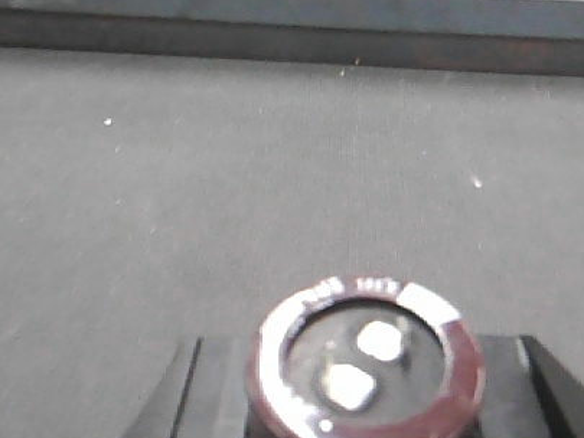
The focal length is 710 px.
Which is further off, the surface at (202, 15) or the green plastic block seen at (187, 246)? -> I can't answer that: there isn't a green plastic block in the photo.
Is the separation between the raised dark rail seen at (358, 16) and the camera under 50 in? Write 1 for yes and 0 for no. -> 1
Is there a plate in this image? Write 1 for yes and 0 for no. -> 0
I'm trying to tell which is farther from the camera, the surface at (134, 234) or the dark brown cylindrical capacitor seen at (369, 363). -> The surface at (134, 234)
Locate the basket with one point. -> I'd need a view that shows the basket, and this one doesn't.
